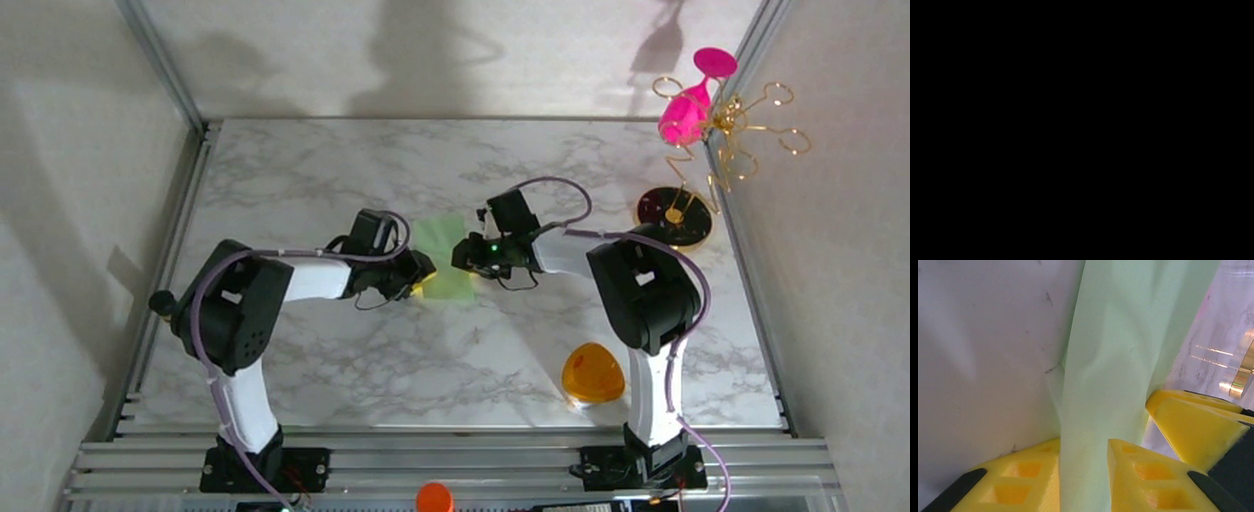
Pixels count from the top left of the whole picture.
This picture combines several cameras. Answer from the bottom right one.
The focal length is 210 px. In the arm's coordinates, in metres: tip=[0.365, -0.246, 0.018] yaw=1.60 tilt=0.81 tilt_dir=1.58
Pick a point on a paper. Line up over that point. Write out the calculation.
Paper: at (1122, 354)
Spot straight below the gripper: (1079, 442)
Offset right in the picture ≈ 0.029 m
Offset up in the picture ≈ 0.036 m
Picture right, in the arm's axes = (cos(yaw), sin(yaw)) = (cos(1.60), sin(1.60)) = (-0.029, 1.000)
Picture up, in the arm's axes = (-sin(yaw), cos(yaw)) = (-1.000, -0.029)
Move = offset right * picture right + offset up * picture up = 0.029 * (-0.029, 1.000) + 0.036 * (-1.000, -0.029) = (-0.037, 0.028) m
New position = tip + move = (0.365, -0.246) + (-0.037, 0.028) = (0.328, -0.218) m
Length of the move = sqrt((-0.037)^2 + 0.028^2) = 0.046 m
Lined up to begin with (within 0.02 m)? 0.046 >= 0.02, so no
